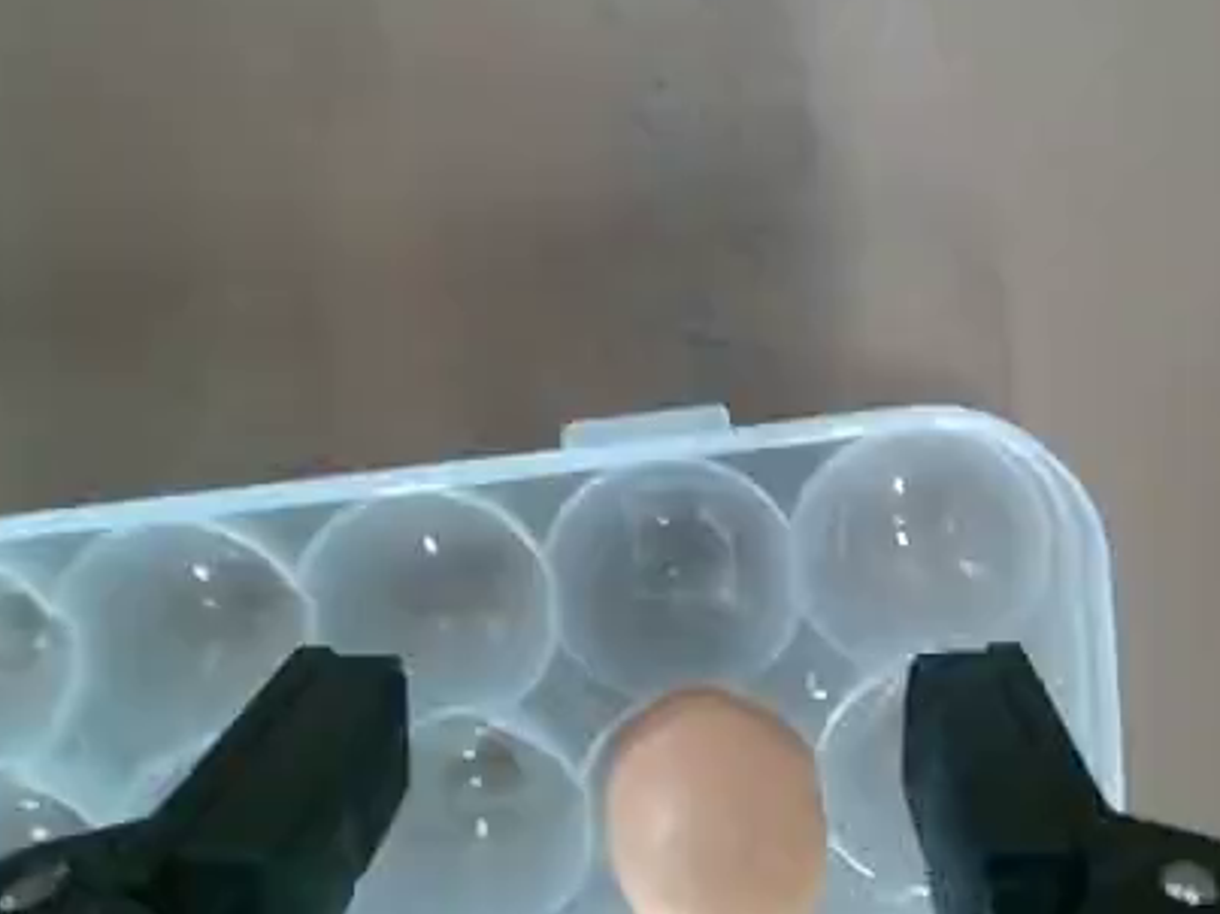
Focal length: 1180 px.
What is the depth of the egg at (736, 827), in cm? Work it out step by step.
Actual span ≈ 4.2 cm
Endpoints: (606, 827), (824, 827)
Apparent span = 824 - 606 = 218 px
Distance = focal length * actual span / apparent span = 1180 * 4.2 / 218 = 22.7 cm
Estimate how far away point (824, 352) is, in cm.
24.5
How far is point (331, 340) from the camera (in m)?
0.243
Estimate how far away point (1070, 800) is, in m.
0.099
